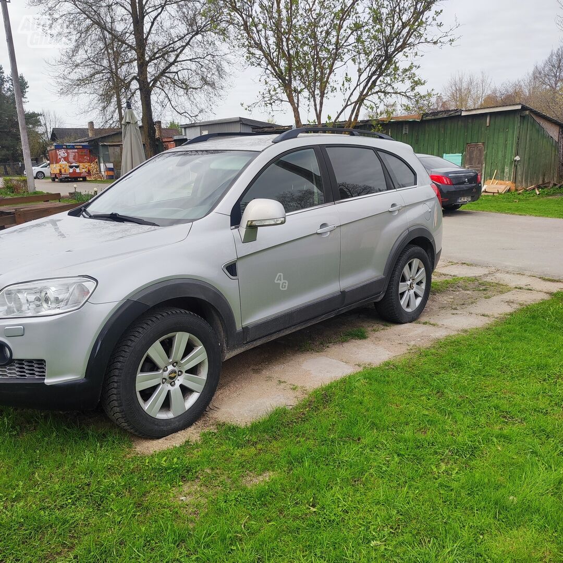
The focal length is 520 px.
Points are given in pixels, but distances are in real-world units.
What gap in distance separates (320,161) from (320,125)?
10.3 metres

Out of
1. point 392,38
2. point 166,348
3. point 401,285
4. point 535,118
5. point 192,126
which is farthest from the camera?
point 192,126

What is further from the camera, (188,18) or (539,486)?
(188,18)

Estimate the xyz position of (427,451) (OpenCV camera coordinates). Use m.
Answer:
(0.79, 0.92, 2.81)

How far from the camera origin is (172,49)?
22.9 metres

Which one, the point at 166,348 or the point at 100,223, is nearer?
the point at 166,348

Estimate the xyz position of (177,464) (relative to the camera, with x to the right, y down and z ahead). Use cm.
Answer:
(-55, 97, 274)

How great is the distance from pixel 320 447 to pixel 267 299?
1.12m

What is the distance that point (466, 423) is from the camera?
10.1 feet

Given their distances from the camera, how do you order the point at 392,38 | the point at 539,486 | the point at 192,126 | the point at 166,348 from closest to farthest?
1. the point at 539,486
2. the point at 166,348
3. the point at 392,38
4. the point at 192,126

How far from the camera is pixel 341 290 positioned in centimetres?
422

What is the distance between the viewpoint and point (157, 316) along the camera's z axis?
9.59 feet

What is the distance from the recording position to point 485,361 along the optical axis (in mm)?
3977

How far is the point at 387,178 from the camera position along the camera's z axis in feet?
15.8

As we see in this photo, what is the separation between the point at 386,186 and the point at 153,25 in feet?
71.1

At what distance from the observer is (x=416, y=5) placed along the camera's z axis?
12602mm

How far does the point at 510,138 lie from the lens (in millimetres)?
19422

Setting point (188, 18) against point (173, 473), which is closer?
point (173, 473)

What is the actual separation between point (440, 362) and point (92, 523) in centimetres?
273

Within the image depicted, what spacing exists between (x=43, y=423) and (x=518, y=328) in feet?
13.0

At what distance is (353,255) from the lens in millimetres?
4285

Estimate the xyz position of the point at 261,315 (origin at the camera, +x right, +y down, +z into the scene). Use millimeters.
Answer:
(-136, 233, 3584)

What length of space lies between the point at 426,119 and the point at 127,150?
45.9ft
